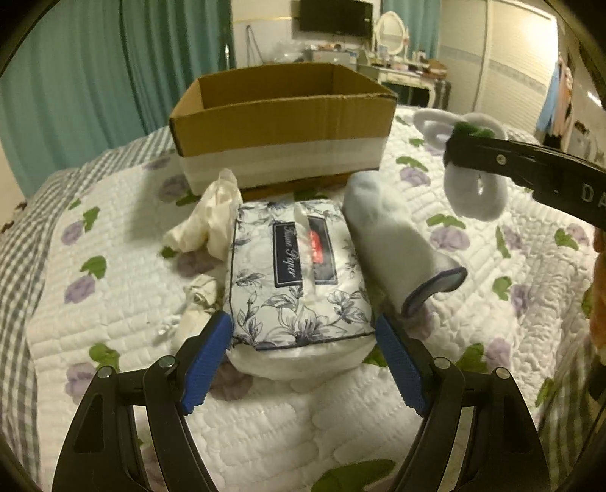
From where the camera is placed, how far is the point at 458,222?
225mm

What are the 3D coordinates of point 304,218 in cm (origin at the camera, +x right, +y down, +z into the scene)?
(0.3, -2.4, 15.4)

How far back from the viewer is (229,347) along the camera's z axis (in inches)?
4.35

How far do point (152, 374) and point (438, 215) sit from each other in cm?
28.4

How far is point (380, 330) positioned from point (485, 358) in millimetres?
103

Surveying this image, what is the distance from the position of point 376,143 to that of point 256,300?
201 millimetres

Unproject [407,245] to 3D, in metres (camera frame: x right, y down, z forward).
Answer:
(0.065, -0.005, 0.131)

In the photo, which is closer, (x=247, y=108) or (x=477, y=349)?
(x=477, y=349)

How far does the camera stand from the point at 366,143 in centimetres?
21.5

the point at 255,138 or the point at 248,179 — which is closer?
the point at 255,138

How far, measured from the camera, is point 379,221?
15.1cm

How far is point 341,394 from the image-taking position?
0.12 meters

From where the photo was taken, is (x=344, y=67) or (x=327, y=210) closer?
(x=327, y=210)

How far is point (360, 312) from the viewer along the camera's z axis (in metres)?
0.12

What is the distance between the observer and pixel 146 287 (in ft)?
0.55

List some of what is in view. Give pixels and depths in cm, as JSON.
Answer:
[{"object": "floral tissue pack", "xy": [299, 273], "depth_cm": 12.8}, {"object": "white sock", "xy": [394, 242], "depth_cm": 13.7}]

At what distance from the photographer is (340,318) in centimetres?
11.3

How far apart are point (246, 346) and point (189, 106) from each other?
25.5 cm
